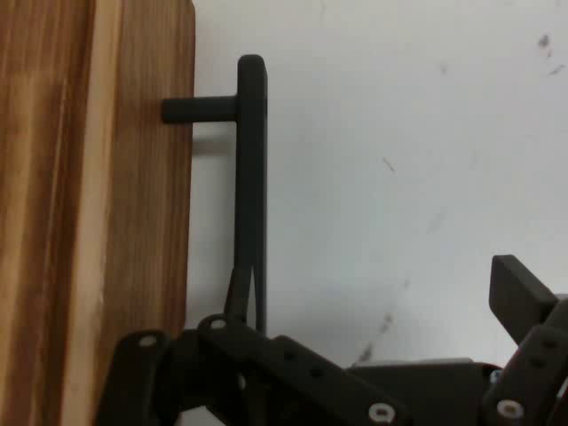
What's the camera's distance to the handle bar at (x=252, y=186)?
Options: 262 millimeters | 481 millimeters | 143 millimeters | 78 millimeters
262 millimeters

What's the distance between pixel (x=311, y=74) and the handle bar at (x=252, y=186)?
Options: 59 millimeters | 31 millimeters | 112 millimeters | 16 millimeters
112 millimeters

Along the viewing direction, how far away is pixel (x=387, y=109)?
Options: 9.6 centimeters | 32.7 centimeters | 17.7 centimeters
32.7 centimeters

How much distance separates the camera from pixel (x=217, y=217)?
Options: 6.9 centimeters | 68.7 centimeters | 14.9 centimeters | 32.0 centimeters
32.0 centimeters

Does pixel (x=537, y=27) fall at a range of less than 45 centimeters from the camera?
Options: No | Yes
Yes

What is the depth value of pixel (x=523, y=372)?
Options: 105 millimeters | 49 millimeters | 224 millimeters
105 millimeters

